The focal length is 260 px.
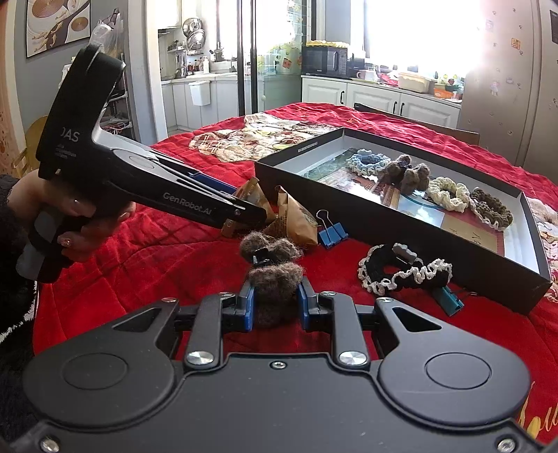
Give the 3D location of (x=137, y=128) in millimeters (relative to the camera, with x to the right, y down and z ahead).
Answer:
(-829, -538, 1311)

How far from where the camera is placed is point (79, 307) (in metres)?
0.157

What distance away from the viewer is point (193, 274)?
19.6 cm

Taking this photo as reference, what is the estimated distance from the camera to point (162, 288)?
183 millimetres

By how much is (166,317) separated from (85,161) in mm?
112

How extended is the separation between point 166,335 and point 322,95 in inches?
88.75

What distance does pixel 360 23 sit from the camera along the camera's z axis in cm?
180.3

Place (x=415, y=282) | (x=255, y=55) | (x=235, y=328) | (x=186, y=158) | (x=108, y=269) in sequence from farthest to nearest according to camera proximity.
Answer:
(x=255, y=55) > (x=186, y=158) > (x=108, y=269) > (x=415, y=282) > (x=235, y=328)

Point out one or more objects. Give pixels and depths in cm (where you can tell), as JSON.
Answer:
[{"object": "black scrunchie", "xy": [404, 275], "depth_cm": 15.6}, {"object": "card", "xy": [467, 233]}, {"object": "teal clip", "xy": [450, 301], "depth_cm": 15.6}]

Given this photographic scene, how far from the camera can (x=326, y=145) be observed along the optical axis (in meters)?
0.384

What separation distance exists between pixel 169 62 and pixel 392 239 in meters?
4.352

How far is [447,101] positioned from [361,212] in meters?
1.745

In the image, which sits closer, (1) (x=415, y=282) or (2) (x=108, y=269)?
(1) (x=415, y=282)

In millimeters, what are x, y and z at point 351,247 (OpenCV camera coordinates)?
(66, 25, 224)

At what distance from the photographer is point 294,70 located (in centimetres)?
212.9

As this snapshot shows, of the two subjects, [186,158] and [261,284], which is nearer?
[261,284]

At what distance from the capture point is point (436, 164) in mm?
333

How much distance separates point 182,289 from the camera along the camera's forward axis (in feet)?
0.599
